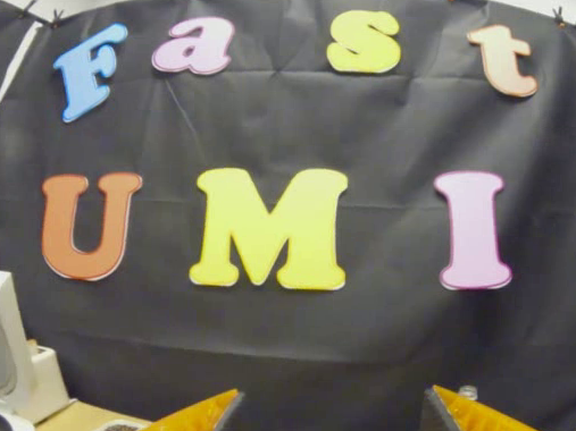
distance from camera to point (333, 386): 73 cm
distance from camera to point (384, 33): 87 cm
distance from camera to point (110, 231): 83 cm
